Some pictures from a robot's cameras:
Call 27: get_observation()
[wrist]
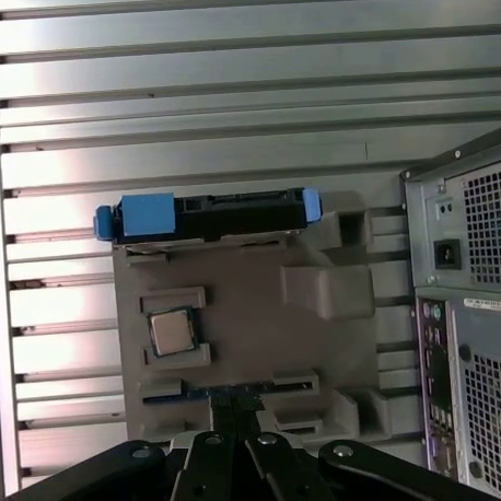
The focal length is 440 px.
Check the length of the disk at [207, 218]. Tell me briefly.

Around 11.2 centimeters, longest side.

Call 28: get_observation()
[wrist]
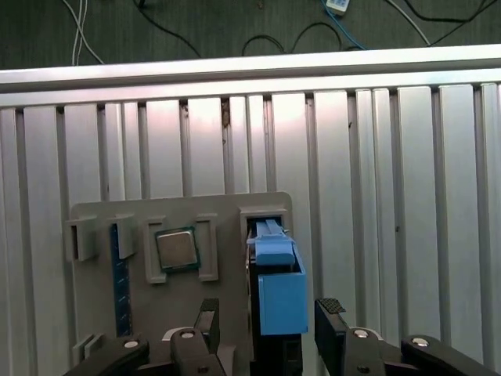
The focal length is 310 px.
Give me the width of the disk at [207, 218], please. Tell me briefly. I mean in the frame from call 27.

Around 2.3 centimeters, I'd say.

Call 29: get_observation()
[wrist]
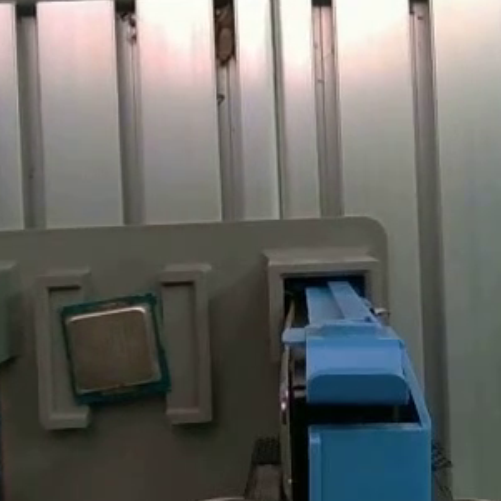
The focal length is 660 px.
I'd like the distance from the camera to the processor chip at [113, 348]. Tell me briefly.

Around 24.7 centimeters.

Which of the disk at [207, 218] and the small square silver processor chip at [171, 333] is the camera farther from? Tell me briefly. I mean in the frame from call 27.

The small square silver processor chip.

